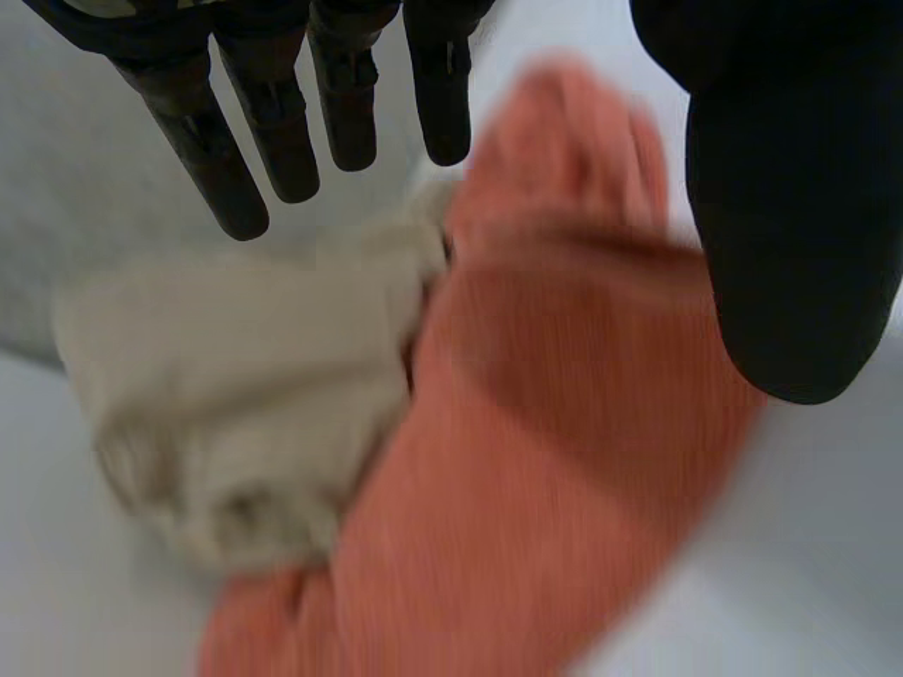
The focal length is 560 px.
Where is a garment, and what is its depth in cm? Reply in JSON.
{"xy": [240, 380], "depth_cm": 29.3}
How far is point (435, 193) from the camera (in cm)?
38.7
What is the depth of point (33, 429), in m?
0.466
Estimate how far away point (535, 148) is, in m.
0.283
